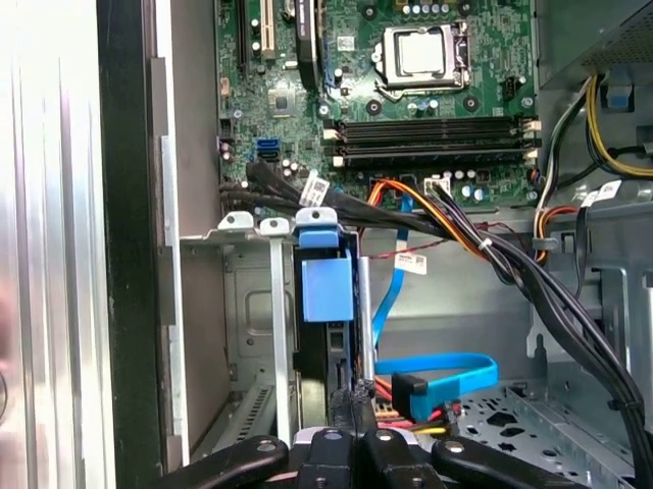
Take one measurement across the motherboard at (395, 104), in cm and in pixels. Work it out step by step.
True size ~ 24.1 cm
Opposite edges: (219, 104), (535, 104)
Size in the image = 535 - 219 = 316 px
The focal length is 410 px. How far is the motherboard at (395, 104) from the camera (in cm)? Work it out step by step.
Distance from the camera = focal length * true size / size in the image = 410 * 24.1 / 316 = 31.3 cm
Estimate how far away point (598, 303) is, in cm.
31.1
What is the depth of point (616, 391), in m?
0.20
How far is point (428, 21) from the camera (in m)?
0.31
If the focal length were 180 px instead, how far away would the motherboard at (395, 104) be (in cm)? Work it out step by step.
Distance from the camera = focal length * true size / size in the image = 180 * 24.1 / 316 = 13.7 cm
